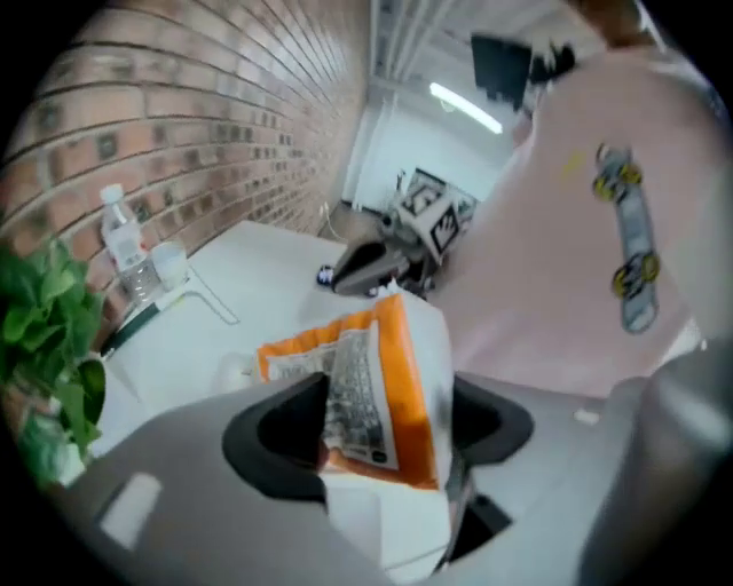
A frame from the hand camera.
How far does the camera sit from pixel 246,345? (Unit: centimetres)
Close to 25.8 cm.
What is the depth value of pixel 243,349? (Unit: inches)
Approximately 9.8 in.
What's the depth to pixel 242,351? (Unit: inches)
9.6 in from the camera.
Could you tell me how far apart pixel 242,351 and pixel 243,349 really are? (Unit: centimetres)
roughly 0.5 cm
